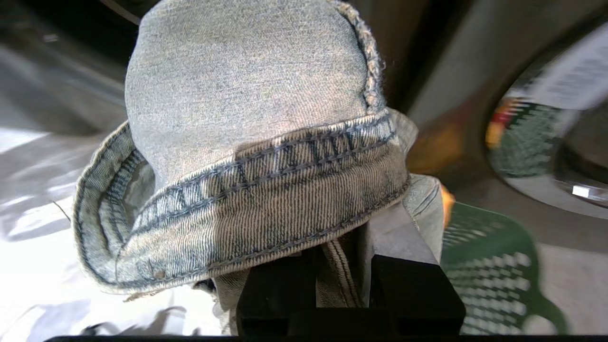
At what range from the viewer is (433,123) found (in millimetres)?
411

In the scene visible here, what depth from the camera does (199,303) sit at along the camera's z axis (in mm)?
754

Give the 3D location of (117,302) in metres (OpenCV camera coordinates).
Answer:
(-0.470, 0.328, 0.754)

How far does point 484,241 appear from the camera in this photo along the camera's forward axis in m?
0.56

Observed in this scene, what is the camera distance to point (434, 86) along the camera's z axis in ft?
1.15

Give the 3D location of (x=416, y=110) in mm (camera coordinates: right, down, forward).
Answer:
(146, -79, 399)

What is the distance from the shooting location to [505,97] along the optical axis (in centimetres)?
32.2

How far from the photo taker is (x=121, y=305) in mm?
751

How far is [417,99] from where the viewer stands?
381 mm

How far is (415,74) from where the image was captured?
34.5cm

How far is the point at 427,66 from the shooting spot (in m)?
0.33

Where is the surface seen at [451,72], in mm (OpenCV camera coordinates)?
(154, -105, 320)
